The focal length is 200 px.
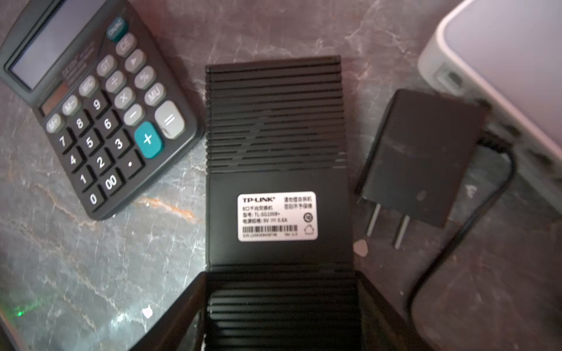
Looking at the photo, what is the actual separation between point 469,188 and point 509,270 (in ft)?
0.12

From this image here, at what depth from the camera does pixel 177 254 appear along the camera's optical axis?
143 mm

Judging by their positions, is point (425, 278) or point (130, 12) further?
point (130, 12)

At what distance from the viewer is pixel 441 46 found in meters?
0.09

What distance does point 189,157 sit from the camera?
0.15m

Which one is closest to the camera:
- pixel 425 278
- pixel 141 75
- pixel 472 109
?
pixel 472 109

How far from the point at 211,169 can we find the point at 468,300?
0.14 m

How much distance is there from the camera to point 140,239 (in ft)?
0.51

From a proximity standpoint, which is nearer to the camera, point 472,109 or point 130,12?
point 472,109

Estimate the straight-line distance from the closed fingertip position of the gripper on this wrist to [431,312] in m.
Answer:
0.08

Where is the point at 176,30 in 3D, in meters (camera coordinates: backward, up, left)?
(-0.160, 0.106, 0.082)

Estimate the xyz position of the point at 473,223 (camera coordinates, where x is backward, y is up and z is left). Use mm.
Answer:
(-96, -24, -95)

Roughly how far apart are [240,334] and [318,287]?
3.6 centimetres

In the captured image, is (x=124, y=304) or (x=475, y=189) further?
(x=124, y=304)

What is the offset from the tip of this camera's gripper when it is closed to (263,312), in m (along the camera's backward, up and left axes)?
(0.013, -0.004, 0.005)

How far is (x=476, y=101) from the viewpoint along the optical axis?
3.42 inches

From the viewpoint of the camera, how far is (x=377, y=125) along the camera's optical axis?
112 millimetres

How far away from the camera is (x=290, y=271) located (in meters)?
0.08

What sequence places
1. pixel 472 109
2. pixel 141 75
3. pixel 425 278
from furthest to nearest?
pixel 141 75
pixel 425 278
pixel 472 109

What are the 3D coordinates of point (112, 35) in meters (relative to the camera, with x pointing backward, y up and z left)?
(-0.141, 0.090, 0.118)

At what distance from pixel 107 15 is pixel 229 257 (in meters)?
0.18

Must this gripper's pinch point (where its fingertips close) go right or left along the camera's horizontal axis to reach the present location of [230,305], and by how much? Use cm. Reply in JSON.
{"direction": "left", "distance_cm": 1.9}

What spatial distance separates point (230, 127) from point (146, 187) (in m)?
0.10

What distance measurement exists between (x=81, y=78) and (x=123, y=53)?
0.140 ft

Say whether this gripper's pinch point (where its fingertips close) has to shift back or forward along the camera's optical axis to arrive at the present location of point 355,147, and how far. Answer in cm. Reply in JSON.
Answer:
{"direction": "forward", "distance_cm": 2.0}

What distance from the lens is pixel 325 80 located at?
0.299 feet

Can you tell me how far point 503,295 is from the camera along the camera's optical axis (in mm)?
91
